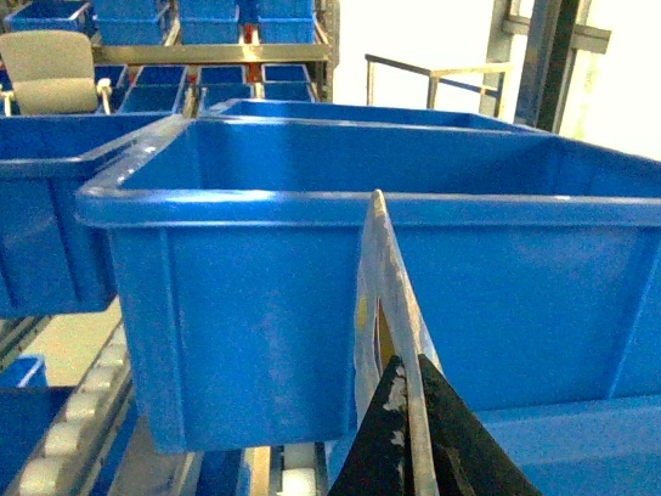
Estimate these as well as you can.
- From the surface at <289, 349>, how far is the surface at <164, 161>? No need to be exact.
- 0.18m
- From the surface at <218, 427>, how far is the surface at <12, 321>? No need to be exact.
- 0.38m
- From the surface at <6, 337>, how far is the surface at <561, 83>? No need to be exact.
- 0.80m
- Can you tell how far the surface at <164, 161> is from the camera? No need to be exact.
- 0.38m
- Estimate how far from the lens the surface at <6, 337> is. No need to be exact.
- 0.53m
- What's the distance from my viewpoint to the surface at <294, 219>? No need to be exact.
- 0.25m
